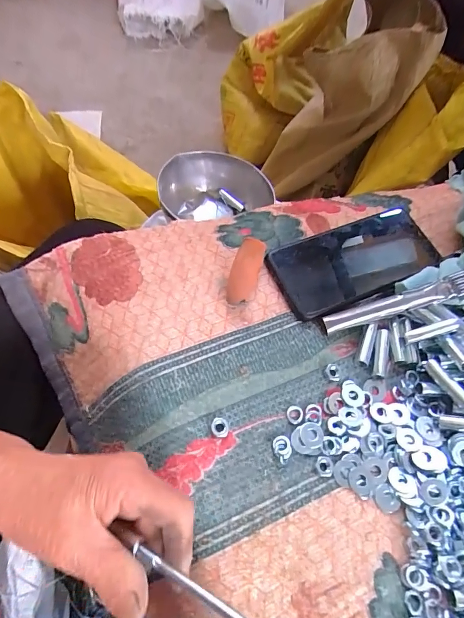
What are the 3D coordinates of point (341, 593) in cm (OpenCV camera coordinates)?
(7.1, 18.3, 24.3)

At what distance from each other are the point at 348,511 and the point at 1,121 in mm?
639

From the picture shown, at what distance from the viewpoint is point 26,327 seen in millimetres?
352

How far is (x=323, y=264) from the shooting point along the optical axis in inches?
13.75

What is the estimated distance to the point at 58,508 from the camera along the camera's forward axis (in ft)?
0.669

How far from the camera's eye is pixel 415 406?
1.014 ft

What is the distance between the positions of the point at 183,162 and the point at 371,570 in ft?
1.471

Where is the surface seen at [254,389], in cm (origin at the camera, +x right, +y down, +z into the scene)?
(1.8, 6.5, 30.3)

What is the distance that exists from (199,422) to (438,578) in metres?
0.186

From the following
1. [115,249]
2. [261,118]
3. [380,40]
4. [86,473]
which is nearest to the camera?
[86,473]

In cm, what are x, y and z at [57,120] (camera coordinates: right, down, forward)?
(-36.3, -39.1, 78.3)

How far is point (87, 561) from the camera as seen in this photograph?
196mm

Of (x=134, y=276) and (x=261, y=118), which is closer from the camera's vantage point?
(x=134, y=276)

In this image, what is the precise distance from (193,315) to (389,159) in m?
0.572

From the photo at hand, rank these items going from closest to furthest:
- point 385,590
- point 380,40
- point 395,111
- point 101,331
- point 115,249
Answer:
point 385,590 < point 101,331 < point 115,249 < point 380,40 < point 395,111

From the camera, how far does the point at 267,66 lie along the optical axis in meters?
0.931

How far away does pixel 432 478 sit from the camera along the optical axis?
273 mm

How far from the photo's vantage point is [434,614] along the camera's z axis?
241mm

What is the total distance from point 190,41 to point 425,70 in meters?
0.903

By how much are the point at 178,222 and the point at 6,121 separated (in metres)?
0.348

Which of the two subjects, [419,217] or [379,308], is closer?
[379,308]

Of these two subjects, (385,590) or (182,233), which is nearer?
(385,590)

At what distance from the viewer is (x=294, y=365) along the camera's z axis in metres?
0.315
